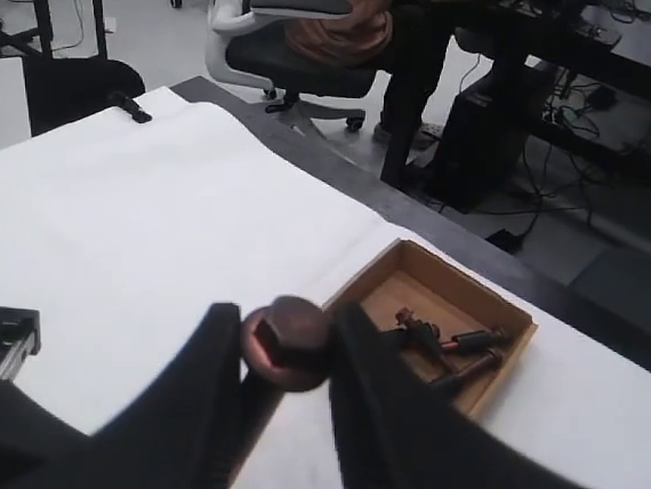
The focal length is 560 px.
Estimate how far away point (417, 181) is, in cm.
183.6
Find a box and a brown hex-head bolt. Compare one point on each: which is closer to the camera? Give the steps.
Box: at (411, 278), depth ≈ 59.9 cm
Brown hex-head bolt: at (287, 335), depth ≈ 10.9 cm
Depths: 10.9 < 59.9
Closer to the camera: brown hex-head bolt
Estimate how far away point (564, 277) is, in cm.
162.9
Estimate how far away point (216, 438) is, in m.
0.084
